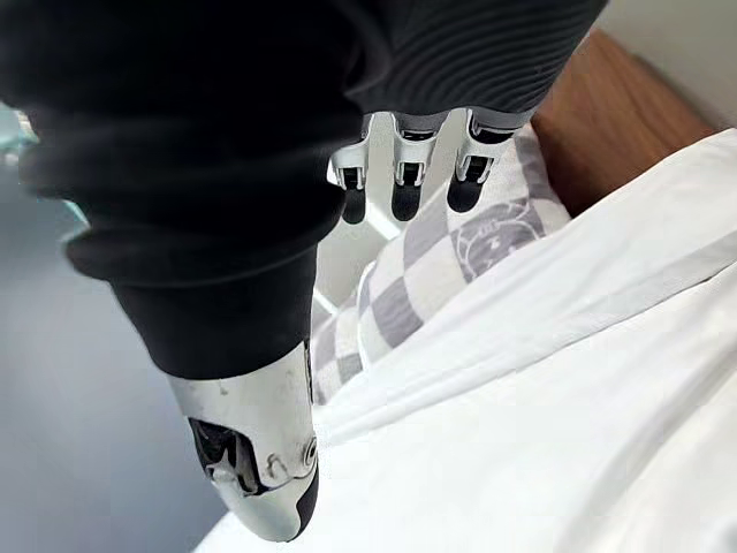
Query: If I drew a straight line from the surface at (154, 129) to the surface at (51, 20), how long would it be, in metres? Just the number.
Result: 0.014
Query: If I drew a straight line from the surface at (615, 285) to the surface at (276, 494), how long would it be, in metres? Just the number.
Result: 0.343
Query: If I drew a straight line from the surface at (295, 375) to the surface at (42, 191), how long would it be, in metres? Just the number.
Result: 0.052
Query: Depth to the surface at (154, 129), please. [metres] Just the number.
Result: 0.043
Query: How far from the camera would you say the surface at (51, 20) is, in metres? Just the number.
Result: 0.037
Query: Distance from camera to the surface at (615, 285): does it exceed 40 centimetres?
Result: No.
